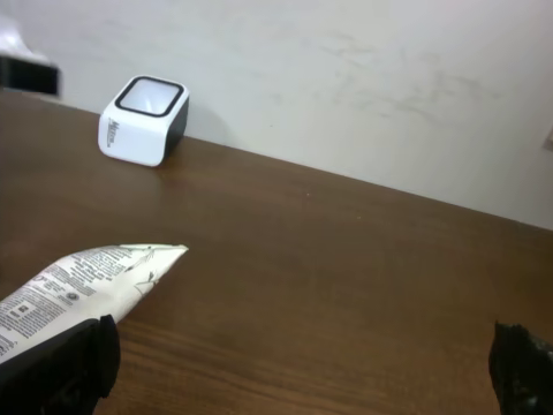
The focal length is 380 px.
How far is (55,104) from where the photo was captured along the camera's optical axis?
0.64 metres

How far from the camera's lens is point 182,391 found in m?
0.26

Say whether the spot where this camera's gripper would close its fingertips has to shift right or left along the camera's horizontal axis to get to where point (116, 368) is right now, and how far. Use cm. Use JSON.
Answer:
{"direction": "left", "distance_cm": 4.7}

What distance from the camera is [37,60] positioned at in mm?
275

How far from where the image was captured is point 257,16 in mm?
537

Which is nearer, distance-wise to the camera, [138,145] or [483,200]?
[138,145]

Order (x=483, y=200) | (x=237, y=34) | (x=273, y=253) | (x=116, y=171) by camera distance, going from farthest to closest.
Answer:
1. (x=483, y=200)
2. (x=237, y=34)
3. (x=116, y=171)
4. (x=273, y=253)

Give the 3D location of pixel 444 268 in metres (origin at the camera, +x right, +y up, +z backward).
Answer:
(0.209, -0.075, -0.455)

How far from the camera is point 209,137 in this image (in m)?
0.64

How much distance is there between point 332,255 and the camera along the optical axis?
1.411 feet

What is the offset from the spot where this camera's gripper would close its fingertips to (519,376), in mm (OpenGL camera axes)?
(48, -2, 16)

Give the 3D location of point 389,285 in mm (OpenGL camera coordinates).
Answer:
(124, -85, -402)

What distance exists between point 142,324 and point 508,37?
574 millimetres

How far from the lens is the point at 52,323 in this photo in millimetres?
236

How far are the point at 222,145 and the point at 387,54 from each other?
29.8 cm

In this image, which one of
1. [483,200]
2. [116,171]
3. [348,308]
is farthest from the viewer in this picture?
[483,200]

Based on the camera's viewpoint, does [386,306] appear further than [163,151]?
No

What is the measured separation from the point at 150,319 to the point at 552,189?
2.091ft

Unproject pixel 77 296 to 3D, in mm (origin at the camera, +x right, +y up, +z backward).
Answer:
(-136, -61, -263)

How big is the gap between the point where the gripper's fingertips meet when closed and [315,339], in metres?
0.24

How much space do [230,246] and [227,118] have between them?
284 millimetres

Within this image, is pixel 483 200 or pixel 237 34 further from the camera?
pixel 483 200

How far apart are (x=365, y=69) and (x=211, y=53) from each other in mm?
235

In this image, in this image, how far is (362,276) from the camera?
407 mm

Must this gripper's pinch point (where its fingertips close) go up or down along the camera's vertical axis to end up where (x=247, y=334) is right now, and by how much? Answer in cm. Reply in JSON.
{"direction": "down", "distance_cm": 7.0}

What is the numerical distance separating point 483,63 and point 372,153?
20.3 cm

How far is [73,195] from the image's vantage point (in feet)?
1.41
